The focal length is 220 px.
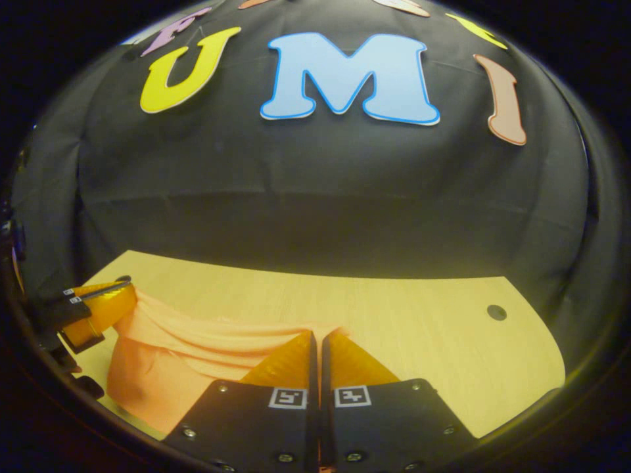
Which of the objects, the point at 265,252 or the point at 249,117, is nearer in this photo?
the point at 249,117

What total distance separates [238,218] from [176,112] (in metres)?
0.345

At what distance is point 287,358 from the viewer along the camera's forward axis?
0.324ft

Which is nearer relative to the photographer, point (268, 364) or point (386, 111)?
point (268, 364)

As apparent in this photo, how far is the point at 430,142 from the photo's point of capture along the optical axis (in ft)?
1.020

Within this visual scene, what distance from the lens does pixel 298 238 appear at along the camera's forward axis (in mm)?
411

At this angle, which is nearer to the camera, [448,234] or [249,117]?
[249,117]

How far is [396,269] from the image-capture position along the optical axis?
0.417 metres

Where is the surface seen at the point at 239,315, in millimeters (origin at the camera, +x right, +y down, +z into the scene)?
(-122, 142, 299)

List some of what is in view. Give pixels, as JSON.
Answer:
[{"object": "shirt", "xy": [173, 355]}]

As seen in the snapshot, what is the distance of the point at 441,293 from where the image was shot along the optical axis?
35.1 centimetres

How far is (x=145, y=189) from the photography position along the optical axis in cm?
40.1

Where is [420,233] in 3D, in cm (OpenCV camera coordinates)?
(20.9, -0.8, 38.1)

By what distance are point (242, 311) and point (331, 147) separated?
35.1cm

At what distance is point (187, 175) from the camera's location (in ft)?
1.255

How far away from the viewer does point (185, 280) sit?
364mm

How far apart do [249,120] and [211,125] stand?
0.293 ft

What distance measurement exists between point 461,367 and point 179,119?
2.469ft
